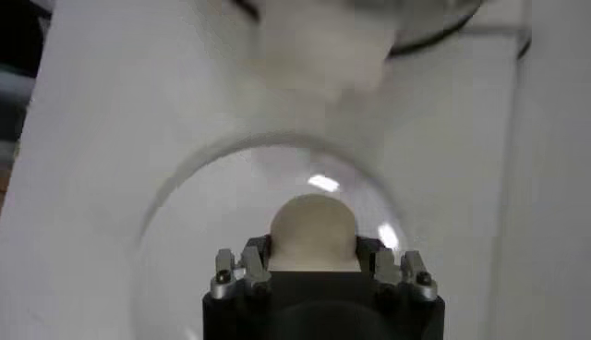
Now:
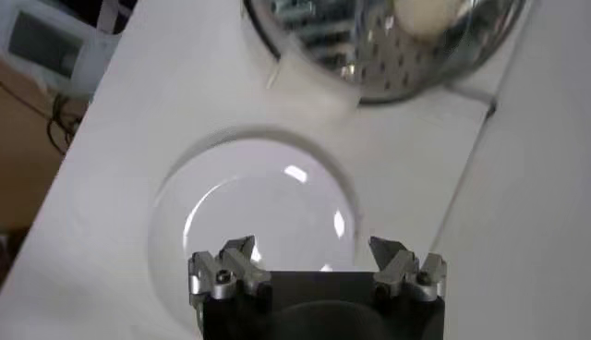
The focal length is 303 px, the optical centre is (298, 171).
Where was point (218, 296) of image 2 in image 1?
on the gripper
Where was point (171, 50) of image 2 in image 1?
[114, 65]
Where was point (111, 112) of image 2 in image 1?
[49, 159]
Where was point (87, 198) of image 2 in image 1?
[35, 280]
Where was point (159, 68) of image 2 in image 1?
[103, 91]
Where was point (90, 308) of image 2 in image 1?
out of view
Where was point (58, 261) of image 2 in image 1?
out of view
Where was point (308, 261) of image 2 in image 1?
hidden
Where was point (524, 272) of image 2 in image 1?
out of view
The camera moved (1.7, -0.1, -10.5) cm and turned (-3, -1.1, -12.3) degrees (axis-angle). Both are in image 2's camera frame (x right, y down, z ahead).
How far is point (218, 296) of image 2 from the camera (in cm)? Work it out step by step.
Match in image 1: it moves with the camera, so can't triangulate
Depth by eye ≈ 13.9 cm
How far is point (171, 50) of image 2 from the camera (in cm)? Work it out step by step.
Match in image 1: (114, 65)
Lens distortion: small
Corrected for the turn = (114, 65) rotated by (3, 1.1, 12.3) degrees = (146, 11)
Disparity in y = 11 − 50 = -39 px
Pixels from centre = 11 − 171 = -160 px
Depth = (focal length × move down − pixels from centre × move ahead) / disparity = (303 × (-0.1) − (-160) × (-10.5)) / (-39) = (-30.3 − 1680) / (-39) = -1710.3 / (-39) = 43.9 cm
